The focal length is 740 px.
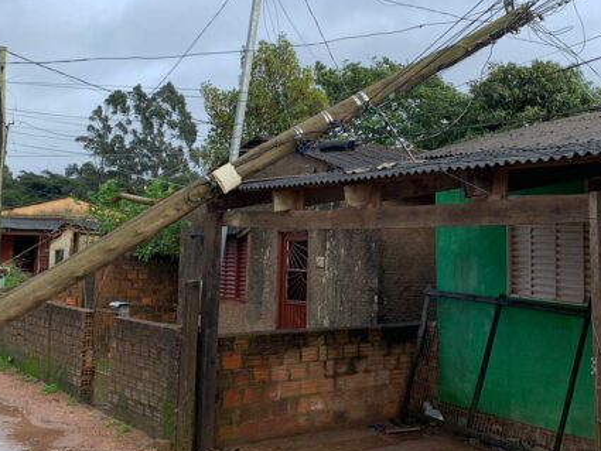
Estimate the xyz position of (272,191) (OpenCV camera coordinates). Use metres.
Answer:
(-0.27, -0.34, 7.33)

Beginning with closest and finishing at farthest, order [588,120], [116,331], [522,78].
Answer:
[588,120], [116,331], [522,78]

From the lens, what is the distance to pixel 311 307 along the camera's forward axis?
1260 centimetres

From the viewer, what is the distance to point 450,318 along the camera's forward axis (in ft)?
30.2

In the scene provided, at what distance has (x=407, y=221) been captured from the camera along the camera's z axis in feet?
20.0

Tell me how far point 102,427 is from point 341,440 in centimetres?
295

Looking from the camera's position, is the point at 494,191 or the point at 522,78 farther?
the point at 522,78

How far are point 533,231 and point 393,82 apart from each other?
92.6 inches

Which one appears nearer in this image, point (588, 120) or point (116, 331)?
point (588, 120)

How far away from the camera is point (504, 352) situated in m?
8.33

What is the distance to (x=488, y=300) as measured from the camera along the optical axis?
852 cm

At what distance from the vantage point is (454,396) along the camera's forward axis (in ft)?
29.6

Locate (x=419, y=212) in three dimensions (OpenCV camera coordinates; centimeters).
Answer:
(97, -10, 598)

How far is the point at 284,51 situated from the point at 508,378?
1320cm

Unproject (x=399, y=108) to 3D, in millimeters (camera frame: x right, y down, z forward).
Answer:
(2857, -3387, 21044)

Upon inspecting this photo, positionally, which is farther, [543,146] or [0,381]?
[0,381]

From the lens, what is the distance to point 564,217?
475cm

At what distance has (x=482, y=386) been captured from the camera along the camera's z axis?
28.0 ft

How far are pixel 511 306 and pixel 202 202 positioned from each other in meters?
3.73

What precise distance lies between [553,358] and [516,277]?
3.37 ft

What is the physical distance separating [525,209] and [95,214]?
14.4 meters

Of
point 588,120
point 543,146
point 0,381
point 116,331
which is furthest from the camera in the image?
point 0,381

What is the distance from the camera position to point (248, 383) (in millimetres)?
8362
